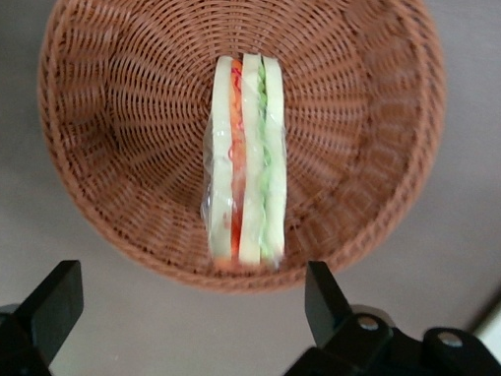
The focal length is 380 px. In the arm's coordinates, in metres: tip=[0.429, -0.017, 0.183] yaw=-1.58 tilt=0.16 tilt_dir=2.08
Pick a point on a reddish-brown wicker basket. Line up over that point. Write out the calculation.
Reddish-brown wicker basket: pixel (135, 91)
Where the gripper would land: (220, 201)
Error right in the picture ≈ -0.085 m
Error up in the picture ≈ 0.057 m
Picture right, in the arm's axes = (cos(yaw), sin(yaw)) = (cos(-1.58), sin(-1.58)) = (-0.009, -1.000)
Picture up, in the arm's axes = (-sin(yaw), cos(yaw)) = (1.000, -0.009)
Move = error right × picture right + error up × picture up = -0.085 × (-0.009, -1.000) + 0.057 × (1.000, -0.009) = (0.058, 0.084) m
New position = tip + move = (0.429, -0.017) + (0.058, 0.084) = (0.487, 0.067) m
Distance to move = √(0.058² + 0.084²) = 0.102 m
Lined up before the move (within 0.02 m)? 0.102 ≥ 0.02, so no
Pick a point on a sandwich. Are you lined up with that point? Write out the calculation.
Sandwich: pixel (246, 162)
Where the gripper would land: (220, 201)
Error right in the picture ≈ 0.014 m
Error up in the picture ≈ 0.019 m
Picture right, in the arm's axes = (cos(yaw), sin(yaw)) = (cos(-1.58), sin(-1.58)) = (-0.009, -1.000)
Picture up, in the arm's axes = (-sin(yaw), cos(yaw)) = (1.000, -0.009)
Move = error right × picture right + error up × picture up = 0.014 × (-0.009, -1.000) + 0.019 × (1.000, -0.009) = (0.019, -0.014) m
New position = tip + move = (0.429, -0.017) + (0.019, -0.014) = (0.448, -0.031) m
Distance to move = √(0.019² + (-0.014)²) = 0.024 m
Lined up (within 0.02 m)? 0.024 ≥ 0.02, so no
